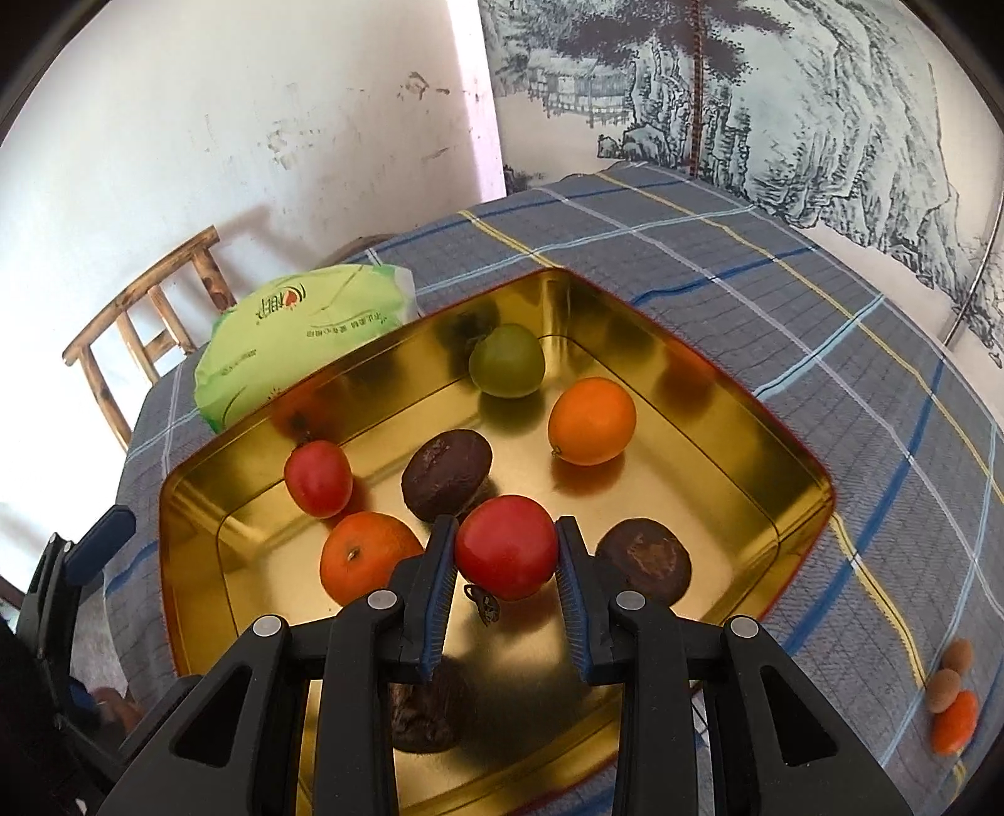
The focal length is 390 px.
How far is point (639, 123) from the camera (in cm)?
48.0
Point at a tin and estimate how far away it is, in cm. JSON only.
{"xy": [721, 402], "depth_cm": 14.1}
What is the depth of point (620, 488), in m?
0.165
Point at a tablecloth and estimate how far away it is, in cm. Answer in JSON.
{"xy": [753, 264], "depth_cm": 27.8}
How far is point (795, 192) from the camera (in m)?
0.362
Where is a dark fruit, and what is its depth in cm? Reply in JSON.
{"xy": [447, 474], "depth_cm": 14.4}
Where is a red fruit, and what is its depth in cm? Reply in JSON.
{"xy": [505, 545], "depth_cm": 10.3}
